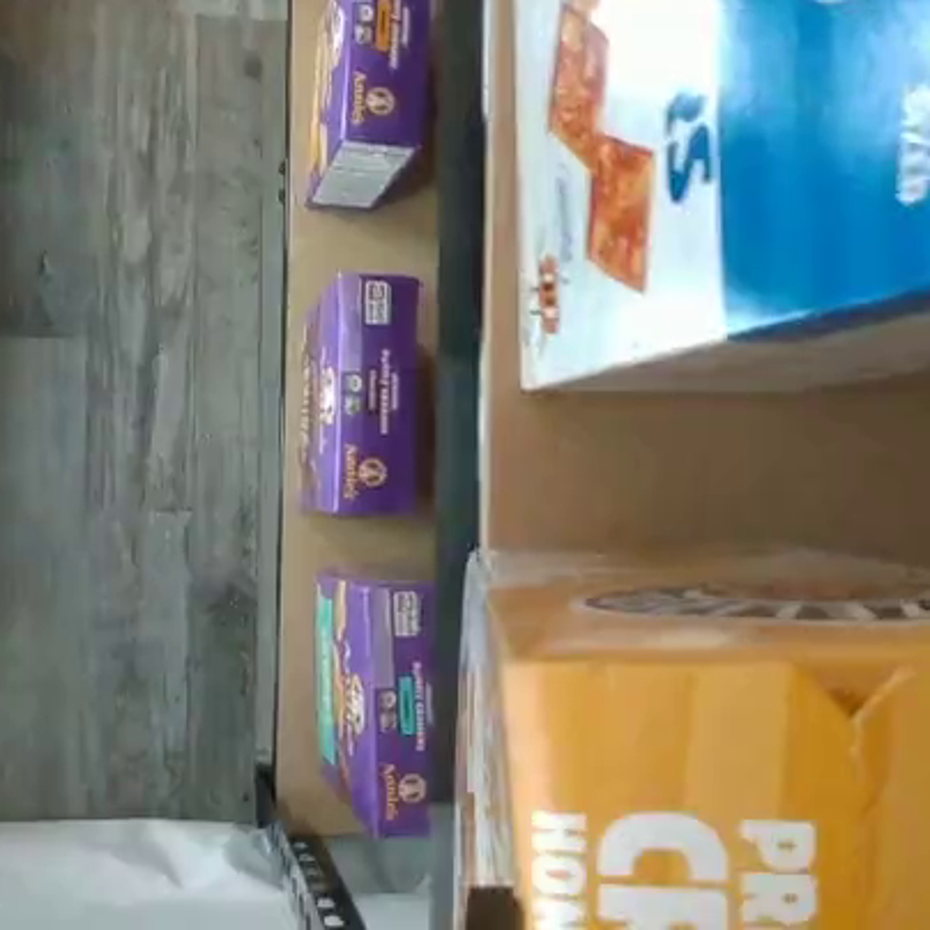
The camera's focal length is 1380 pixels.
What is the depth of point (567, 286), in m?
0.307
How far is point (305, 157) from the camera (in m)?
0.980
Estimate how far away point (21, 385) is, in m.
1.005
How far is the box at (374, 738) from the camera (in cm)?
76.9
